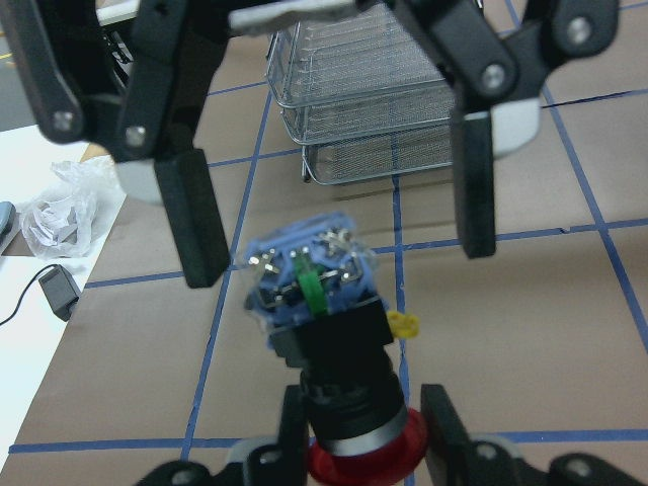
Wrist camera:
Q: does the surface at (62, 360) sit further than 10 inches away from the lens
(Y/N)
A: Y
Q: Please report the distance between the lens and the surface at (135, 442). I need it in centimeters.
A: 53.1 centimeters
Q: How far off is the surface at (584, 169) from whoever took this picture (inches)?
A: 24.1 inches
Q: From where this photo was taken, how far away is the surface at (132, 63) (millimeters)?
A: 114 millimeters
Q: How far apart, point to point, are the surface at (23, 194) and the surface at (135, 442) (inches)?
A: 29.7 inches
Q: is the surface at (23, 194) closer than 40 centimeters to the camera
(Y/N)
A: N
